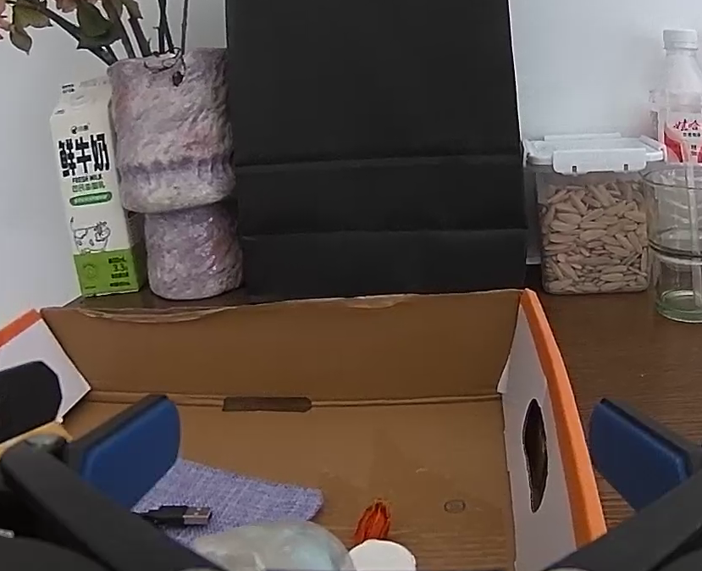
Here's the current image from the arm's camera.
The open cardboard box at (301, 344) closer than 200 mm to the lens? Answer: Nope
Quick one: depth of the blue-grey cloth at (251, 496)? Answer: 302 mm
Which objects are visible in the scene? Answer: The scene contains an open cardboard box, a cloth, a cable with a USB connector, a milk carton, a textured vase with flowers, a black panel, a lidded container, a plastic bottle and a glass.
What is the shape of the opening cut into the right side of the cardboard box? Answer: The opening is an elongated oval.
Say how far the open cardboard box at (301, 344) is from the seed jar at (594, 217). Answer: 270 mm
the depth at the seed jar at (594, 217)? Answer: 491 mm
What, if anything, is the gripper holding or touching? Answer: Nothing visible.
